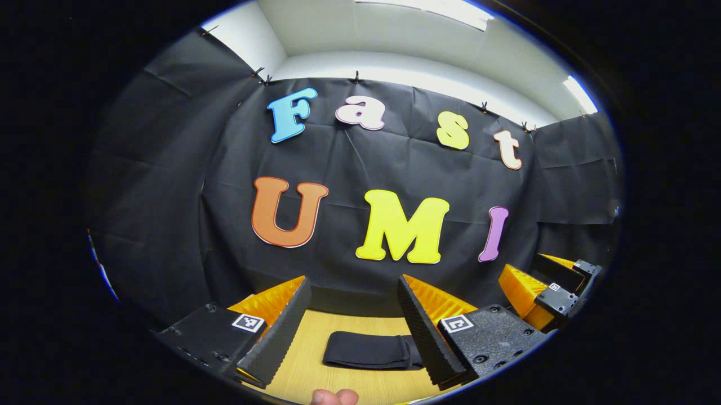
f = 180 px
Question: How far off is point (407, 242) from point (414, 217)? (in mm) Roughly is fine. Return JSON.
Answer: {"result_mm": 110}

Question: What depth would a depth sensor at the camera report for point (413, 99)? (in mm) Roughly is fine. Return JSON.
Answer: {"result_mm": 703}

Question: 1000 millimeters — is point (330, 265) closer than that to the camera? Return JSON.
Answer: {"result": true}

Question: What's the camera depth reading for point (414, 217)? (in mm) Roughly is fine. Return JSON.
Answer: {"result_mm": 672}

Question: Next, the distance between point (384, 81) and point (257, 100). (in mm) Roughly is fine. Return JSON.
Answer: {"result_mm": 652}

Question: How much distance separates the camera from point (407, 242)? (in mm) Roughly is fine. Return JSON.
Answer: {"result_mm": 665}

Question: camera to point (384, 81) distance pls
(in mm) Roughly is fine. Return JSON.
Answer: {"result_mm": 696}

